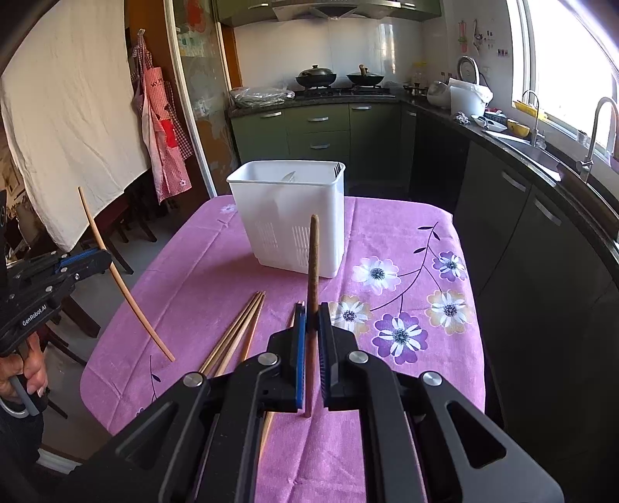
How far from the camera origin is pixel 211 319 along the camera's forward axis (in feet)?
1.051

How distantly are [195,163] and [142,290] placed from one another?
3.360ft

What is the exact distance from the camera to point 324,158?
5.768 ft

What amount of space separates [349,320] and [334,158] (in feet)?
5.535

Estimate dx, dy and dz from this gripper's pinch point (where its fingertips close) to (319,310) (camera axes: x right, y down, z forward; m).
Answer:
(0.005, -0.010, -0.015)

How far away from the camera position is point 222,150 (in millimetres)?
1471

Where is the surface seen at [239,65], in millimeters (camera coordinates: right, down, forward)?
(-609, -1708, 1578)

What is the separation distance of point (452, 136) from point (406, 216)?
32.77 inches

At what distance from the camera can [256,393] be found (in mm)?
65

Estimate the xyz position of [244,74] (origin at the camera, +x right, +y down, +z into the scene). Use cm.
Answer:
(-56.5, -162.9, 164.5)

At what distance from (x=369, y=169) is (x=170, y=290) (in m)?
1.792

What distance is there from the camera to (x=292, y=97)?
1543 mm

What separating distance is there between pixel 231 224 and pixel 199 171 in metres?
0.928

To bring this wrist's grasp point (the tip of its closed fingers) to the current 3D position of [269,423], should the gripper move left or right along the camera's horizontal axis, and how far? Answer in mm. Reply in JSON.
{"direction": "left", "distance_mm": 42}

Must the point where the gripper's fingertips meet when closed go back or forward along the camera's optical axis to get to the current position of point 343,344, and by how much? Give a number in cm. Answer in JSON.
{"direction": "back", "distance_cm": 3.9}

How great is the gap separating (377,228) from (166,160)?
118.3 centimetres

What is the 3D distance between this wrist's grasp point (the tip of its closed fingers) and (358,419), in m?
0.166

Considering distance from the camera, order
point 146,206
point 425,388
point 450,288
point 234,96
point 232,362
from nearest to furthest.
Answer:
point 425,388 < point 232,362 < point 450,288 < point 234,96 < point 146,206

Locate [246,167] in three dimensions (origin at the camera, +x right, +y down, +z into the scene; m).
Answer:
(-0.087, -0.125, 0.315)

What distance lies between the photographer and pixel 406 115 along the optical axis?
4.449 feet

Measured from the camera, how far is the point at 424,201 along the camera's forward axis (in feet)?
4.578

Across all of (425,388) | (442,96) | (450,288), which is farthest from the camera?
(442,96)

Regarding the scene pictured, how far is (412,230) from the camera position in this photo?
0.412m

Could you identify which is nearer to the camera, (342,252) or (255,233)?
(255,233)

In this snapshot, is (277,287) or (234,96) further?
(234,96)

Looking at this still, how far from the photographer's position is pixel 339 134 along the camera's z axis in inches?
63.32

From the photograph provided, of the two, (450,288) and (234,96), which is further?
(234,96)
